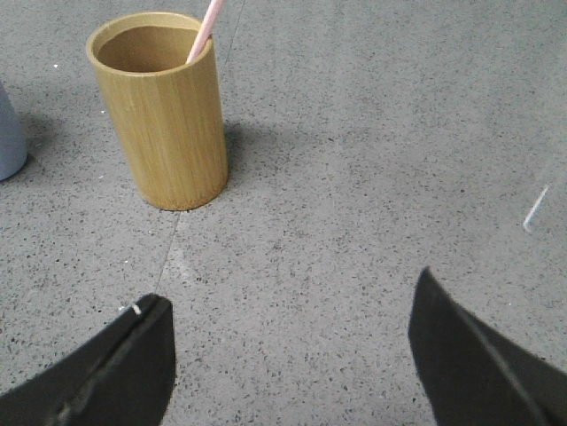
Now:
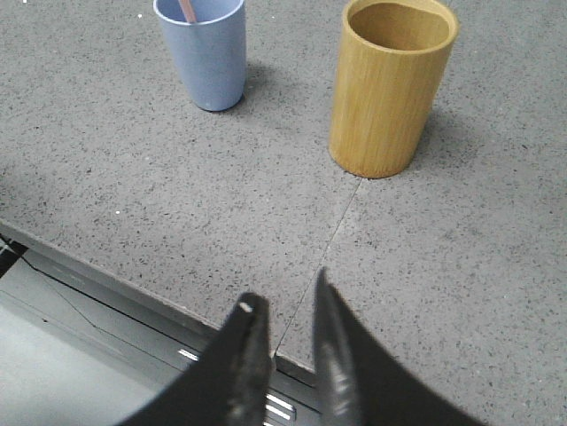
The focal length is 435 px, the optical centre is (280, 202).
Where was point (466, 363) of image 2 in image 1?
[317, 375]
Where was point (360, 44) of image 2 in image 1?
[109, 75]
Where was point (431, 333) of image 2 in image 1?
[277, 355]
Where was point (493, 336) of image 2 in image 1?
[338, 336]
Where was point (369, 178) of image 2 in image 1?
[188, 210]
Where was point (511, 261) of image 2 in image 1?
[340, 253]
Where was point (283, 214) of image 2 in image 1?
[95, 277]
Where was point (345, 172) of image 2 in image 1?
[160, 211]
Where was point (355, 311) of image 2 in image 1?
[194, 361]
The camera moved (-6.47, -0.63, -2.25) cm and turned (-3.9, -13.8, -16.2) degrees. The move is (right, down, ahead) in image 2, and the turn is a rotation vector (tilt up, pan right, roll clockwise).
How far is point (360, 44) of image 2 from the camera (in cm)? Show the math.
Same point in image 1: (109, 75)
Lens distortion: small
With the camera's turn undone = (109, 75) rotated by (3.9, 13.8, 16.2) degrees = (262, 23)
Parallax in x = 262 - 360 = -98 px
Pixels from centre = 262 - 280 = -18 px
Depth = (focal length × move right - pixels from centre × move ahead) / parallax = (435 × (-6.47) - (-18) × (-2.25)) / (-98) = (-2814.45 - 40.5) / (-98) = -2854.95 / (-98) = 29.1 cm
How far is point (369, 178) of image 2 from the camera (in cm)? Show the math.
Same point in image 1: (188, 210)
Lens distortion: small
With the camera's turn undone = (188, 210) rotated by (3.9, 13.8, 16.2) degrees = (298, 170)
Parallax in x = 298 - 369 = -71 px
Pixels from centre = 298 - 280 = 18 px
Depth = (focal length × move right - pixels from centre × move ahead) / parallax = (435 × (-6.47) - 18 × (-2.25)) / (-71) = (-2814.45 - (-40.5)) / (-71) = -2773.95 / (-71) = 39.1 cm
